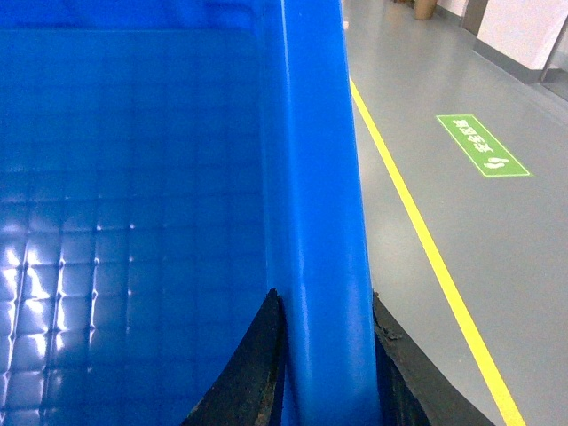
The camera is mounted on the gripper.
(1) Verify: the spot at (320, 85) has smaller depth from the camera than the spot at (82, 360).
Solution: yes
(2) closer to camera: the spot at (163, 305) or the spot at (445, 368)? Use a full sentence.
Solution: Out of the spot at (163, 305) and the spot at (445, 368), closest to the camera is the spot at (163, 305).
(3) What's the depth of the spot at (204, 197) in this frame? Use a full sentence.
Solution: Looking through the camera, the spot at (204, 197) is about 234 millimetres away.
